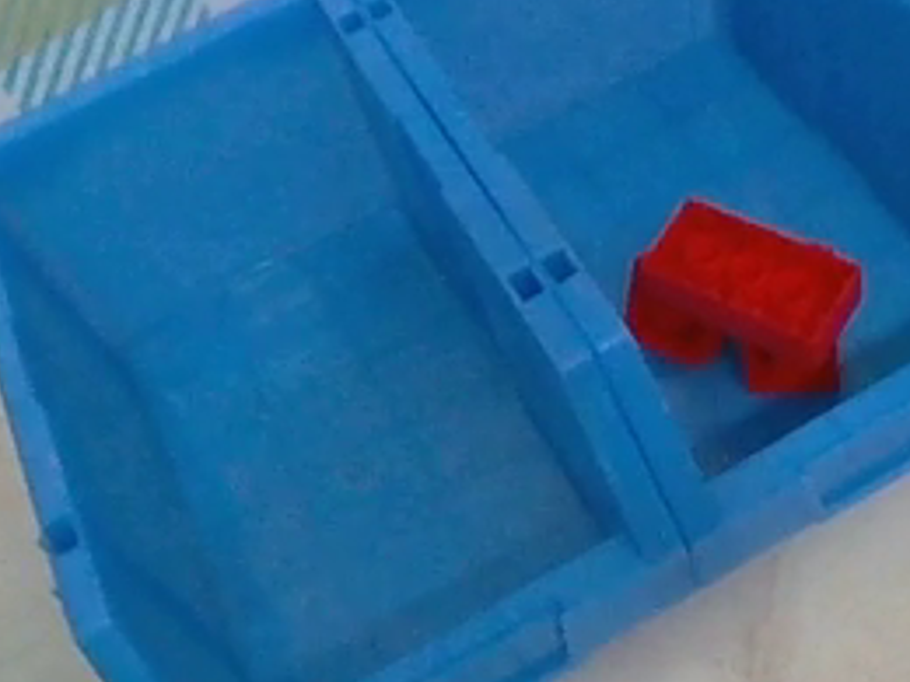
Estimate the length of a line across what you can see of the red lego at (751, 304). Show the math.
Actual span ≈ 7.0 cm
Edge pixels: (635, 263), (839, 336)
Span in pixels = √((839 - 635)² + (336 - 263)²) = 217 px
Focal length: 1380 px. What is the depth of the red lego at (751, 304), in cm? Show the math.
Distance = focal length × actual span / span in pixels = 1380 × 7.0 / 217 = 44.5 cm
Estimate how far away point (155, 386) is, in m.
0.52
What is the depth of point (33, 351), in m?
0.42
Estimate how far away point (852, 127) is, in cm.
50.5
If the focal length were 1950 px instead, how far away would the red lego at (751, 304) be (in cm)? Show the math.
Distance = focal length × actual span / span in pixels = 1950 × 7.0 / 217 = 62.9 cm
